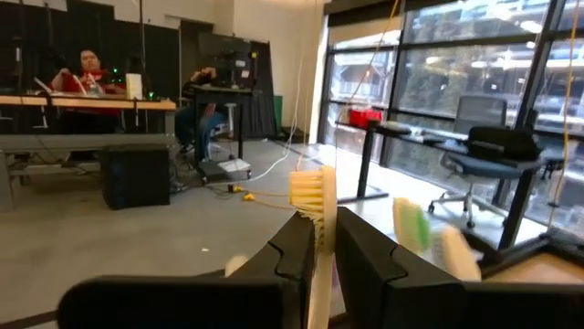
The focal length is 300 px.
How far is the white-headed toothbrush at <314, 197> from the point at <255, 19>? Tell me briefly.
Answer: They're about 5.3m apart.
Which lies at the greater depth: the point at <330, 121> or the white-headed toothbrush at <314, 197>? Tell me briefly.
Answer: The more distant is the point at <330, 121>.
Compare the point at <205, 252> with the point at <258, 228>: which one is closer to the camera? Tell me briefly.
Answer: The point at <205, 252> is nearer.
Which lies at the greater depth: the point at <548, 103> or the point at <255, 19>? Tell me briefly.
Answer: The point at <255, 19> sits farther back.
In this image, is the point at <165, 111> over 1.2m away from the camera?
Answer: Yep
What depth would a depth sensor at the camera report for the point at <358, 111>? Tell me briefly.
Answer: Roughly 2.6m.
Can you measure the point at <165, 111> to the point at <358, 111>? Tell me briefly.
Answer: It comes to 1.7m.
